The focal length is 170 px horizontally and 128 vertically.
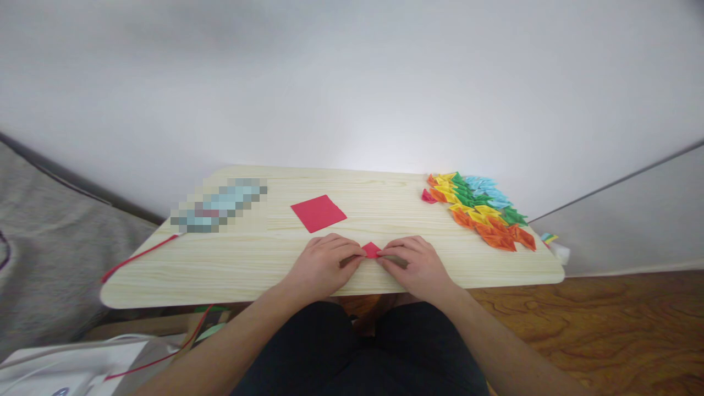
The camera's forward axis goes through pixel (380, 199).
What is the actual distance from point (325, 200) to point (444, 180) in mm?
344

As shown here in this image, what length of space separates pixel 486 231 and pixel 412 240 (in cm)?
21.4

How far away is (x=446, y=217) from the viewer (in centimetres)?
43.3

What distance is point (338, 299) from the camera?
1.461 ft

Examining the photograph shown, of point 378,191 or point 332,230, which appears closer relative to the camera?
point 332,230

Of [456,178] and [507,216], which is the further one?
[456,178]

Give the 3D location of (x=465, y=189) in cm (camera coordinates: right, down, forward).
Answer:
(24.3, -3.9, 50.1)

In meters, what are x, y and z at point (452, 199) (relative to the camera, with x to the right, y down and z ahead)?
(0.189, 0.002, 0.464)

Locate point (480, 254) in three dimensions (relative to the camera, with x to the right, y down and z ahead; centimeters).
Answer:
(20.9, 15.4, 36.5)

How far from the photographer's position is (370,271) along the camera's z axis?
30.9 cm

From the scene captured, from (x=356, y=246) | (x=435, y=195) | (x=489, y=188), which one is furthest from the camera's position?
(x=489, y=188)

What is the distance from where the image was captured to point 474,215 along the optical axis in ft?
1.435

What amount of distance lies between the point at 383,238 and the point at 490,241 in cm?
24.5

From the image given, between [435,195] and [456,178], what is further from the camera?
[456,178]

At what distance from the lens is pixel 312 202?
1.317 ft

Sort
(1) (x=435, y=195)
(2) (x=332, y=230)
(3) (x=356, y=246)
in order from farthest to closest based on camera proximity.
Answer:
1. (1) (x=435, y=195)
2. (2) (x=332, y=230)
3. (3) (x=356, y=246)

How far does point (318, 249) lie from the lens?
265 millimetres

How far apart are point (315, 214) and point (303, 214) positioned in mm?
23

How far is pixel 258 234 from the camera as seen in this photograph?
329mm

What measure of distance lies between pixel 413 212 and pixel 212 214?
0.429m

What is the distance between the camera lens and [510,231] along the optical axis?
41.2 cm

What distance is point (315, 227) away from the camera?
14.15 inches

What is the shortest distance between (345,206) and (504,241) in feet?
1.231
